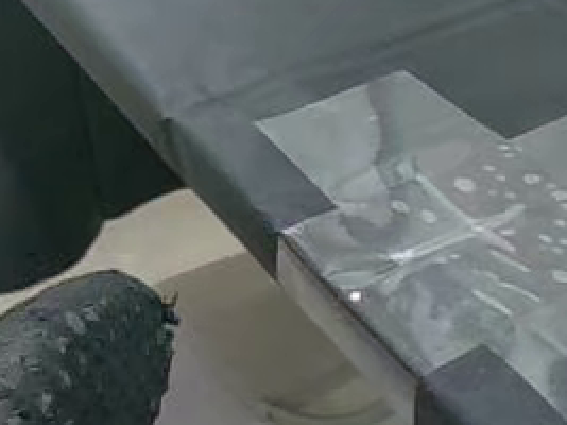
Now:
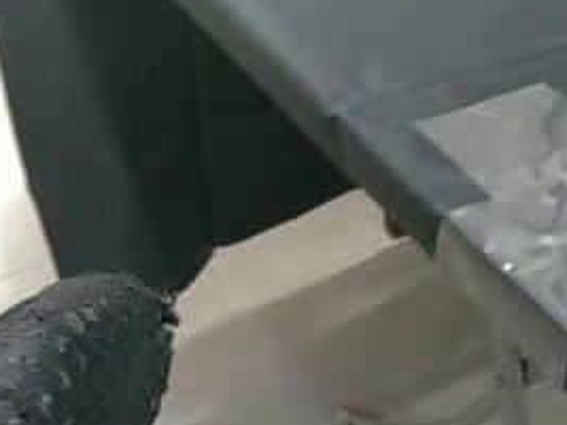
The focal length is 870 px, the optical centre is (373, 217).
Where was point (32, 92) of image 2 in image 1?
out of view
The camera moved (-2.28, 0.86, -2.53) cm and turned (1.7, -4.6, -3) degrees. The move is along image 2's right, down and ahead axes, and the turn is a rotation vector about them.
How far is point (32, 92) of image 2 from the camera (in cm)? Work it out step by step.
Match in image 1: out of view, so can't triangulate
Depth by eye ~ 73.9 cm
